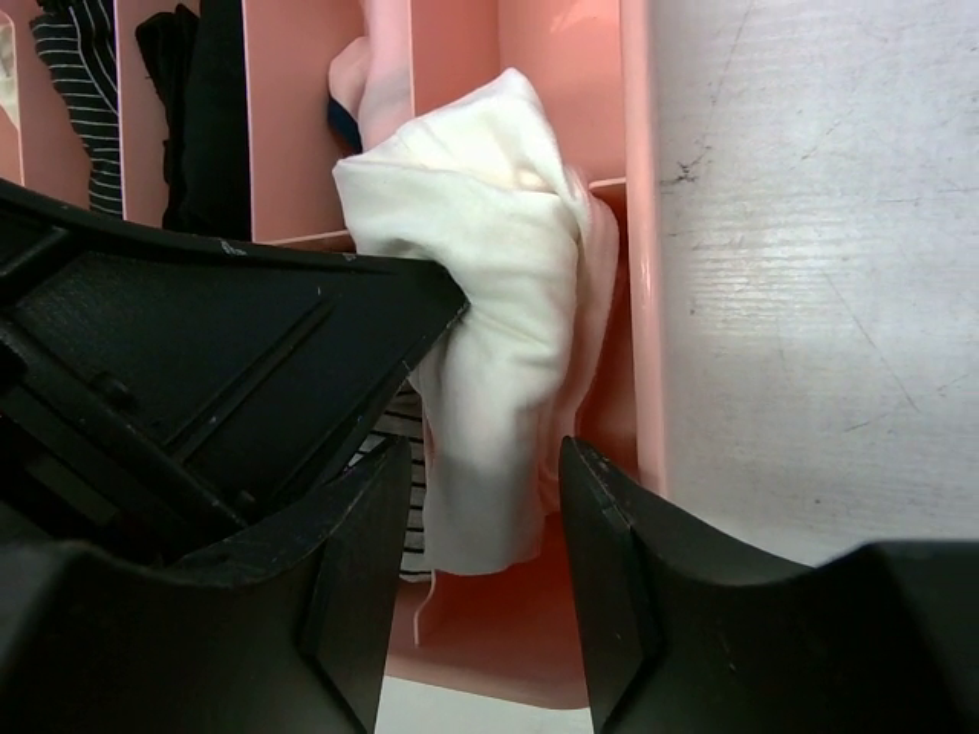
Measured at the fingertips, my distance to the black-and-white striped garment seen at 72,31 is 224mm.
The off-center distance of the black garment seen at 164,37 from the gripper centerline is 112mm left.
The forward distance from the fingertips along the tool axis to the black garment seen at 164,37 is 143mm.
